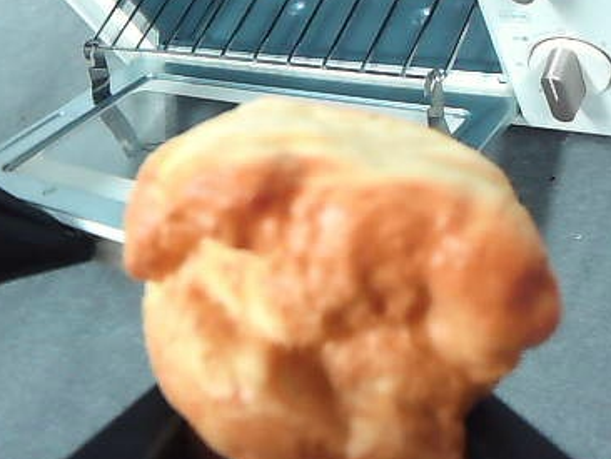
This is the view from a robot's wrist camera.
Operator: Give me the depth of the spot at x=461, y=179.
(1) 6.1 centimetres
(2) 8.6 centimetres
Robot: (2) 8.6 centimetres
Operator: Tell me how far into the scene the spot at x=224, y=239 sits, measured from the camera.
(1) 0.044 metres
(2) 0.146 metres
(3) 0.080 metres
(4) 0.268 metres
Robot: (3) 0.080 metres
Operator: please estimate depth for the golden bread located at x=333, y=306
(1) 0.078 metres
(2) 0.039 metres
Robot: (1) 0.078 metres
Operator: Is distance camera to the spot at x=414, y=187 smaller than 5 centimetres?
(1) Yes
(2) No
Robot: (2) No
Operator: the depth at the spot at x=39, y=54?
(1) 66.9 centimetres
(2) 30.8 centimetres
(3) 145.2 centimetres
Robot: (1) 66.9 centimetres
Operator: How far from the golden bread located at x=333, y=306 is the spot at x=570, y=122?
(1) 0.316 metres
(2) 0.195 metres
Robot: (1) 0.316 metres
